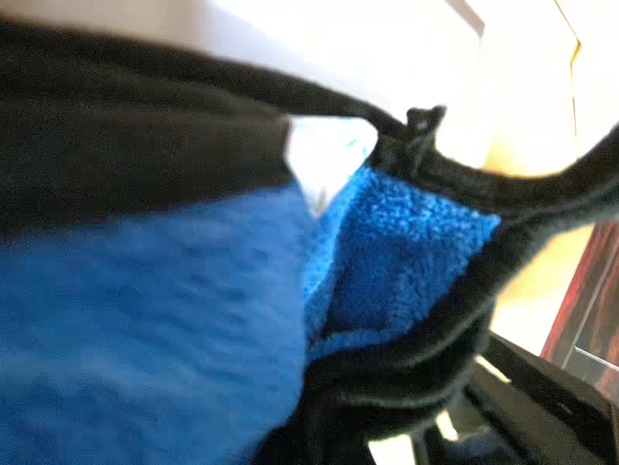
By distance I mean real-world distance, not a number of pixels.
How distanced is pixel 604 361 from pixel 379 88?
697 mm

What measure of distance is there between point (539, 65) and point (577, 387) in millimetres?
178

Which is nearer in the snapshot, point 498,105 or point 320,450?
point 320,450

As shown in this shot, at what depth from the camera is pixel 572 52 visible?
19.3 centimetres

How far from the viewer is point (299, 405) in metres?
0.071

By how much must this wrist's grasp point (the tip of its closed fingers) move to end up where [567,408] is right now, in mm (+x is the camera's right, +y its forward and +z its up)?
(108, 13, -18)

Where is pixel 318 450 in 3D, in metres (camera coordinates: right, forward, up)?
(0.002, 0.059, -0.046)

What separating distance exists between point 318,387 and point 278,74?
0.275 feet

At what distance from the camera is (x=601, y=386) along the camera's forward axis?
478 mm

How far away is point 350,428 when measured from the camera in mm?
68

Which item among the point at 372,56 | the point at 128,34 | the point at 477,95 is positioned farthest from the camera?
the point at 477,95

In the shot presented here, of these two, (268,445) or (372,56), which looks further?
(372,56)

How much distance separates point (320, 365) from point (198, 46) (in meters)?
0.085

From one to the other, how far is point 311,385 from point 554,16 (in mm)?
240

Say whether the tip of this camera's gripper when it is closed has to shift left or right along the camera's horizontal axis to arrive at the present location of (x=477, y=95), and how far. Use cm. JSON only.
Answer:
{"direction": "right", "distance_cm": 8.9}

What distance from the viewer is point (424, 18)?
0.098 meters

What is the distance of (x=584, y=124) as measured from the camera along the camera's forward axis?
0.257m

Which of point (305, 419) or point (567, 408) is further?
point (567, 408)

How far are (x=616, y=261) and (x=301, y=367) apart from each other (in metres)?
0.689

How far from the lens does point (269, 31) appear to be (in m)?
0.069

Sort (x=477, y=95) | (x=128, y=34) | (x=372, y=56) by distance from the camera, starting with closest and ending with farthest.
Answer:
1. (x=128, y=34)
2. (x=372, y=56)
3. (x=477, y=95)

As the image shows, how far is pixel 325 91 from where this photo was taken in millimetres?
81

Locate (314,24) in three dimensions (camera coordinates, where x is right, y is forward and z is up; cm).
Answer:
(0.2, 7.5, 5.6)

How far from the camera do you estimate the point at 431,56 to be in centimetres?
10.7

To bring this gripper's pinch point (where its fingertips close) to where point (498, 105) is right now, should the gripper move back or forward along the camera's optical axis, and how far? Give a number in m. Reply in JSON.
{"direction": "forward", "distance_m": 0.058}

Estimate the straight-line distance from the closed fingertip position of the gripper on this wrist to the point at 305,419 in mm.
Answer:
26

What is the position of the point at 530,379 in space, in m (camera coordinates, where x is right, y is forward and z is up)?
(0.102, 0.120, -0.063)
